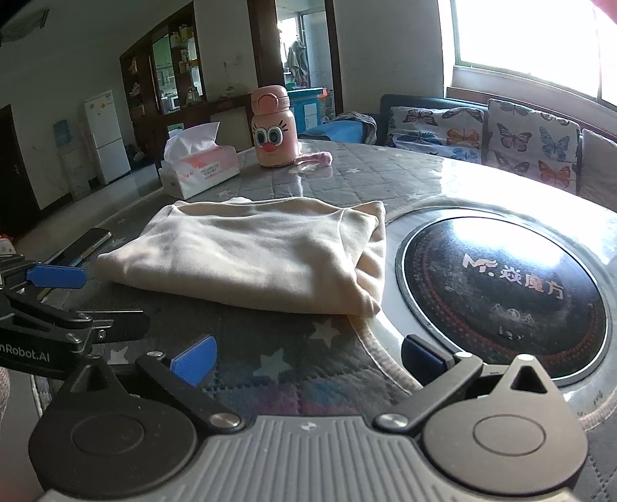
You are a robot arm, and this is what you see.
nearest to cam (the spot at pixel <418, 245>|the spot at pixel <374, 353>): the spot at pixel <374, 353>
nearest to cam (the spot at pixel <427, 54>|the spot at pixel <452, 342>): the spot at pixel <452, 342>
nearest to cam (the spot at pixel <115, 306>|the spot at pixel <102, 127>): the spot at pixel <115, 306>
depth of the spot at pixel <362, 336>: 18.9 cm
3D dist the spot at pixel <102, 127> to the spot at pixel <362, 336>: 466.0 cm
